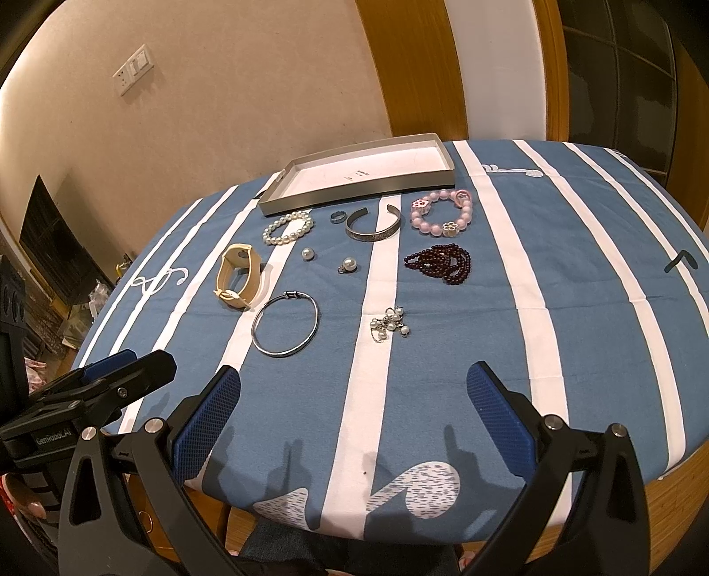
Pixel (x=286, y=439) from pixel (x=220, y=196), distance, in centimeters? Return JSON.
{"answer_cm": 59.9}
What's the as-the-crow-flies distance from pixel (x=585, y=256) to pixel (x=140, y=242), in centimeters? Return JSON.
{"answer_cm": 131.9}
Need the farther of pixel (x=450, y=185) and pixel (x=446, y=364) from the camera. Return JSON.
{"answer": "pixel (x=450, y=185)"}
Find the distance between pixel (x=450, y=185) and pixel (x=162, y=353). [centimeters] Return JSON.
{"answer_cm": 36.8}
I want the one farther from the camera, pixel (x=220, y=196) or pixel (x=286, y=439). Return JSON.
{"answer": "pixel (x=220, y=196)"}
